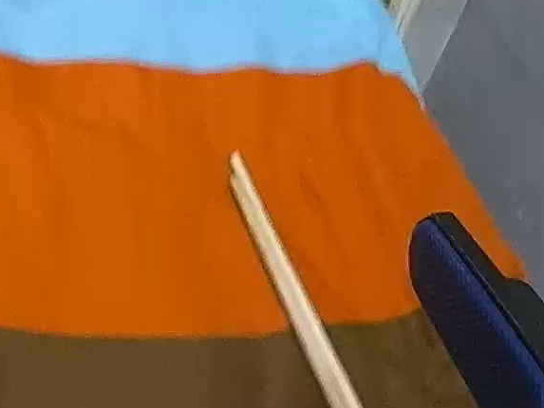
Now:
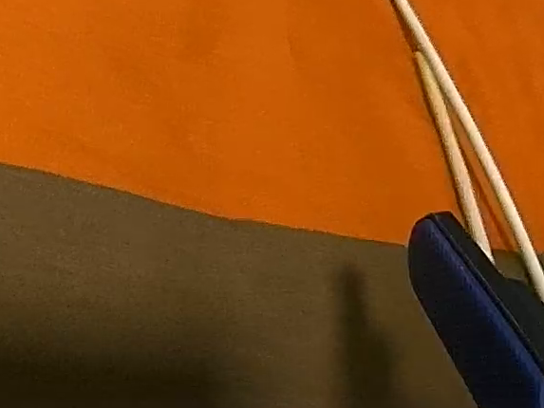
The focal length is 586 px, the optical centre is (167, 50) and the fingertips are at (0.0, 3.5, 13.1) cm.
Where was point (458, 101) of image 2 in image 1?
[282, 223]
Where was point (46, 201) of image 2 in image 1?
out of view
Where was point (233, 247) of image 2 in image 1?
[91, 358]
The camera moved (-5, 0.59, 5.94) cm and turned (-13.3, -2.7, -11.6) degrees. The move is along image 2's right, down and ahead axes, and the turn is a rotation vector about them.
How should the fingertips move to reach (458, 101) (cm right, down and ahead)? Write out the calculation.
In image 1: (282, 223)
Lens distortion: too large to triangulate
Depth by eye ≈ 18.9 cm
Right of the camera ≈ 10.3 cm
Down from the camera ≈ 1.8 cm
From the fingertips = (right, down, depth) − fingertips = (10.3, 1.8, 18.9) − (0.0, 3.5, 13.1) = (10.3, -1.7, 5.8) cm
Would closing now pinch that exact spot? no
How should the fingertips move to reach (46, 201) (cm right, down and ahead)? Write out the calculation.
In image 1: out of view, so can't triangulate
Depth by eye ≈ 13.2 cm
Right of the camera ≈ -2.9 cm
Down from the camera ≈ 3.5 cm
From the fingertips = (right, down, depth) − fingertips = (-2.9, 3.5, 13.2) − (0.0, 3.5, 13.1) = (-2.9, 0.0, 0.1) cm
Would closing now pinch that exact spot? maybe
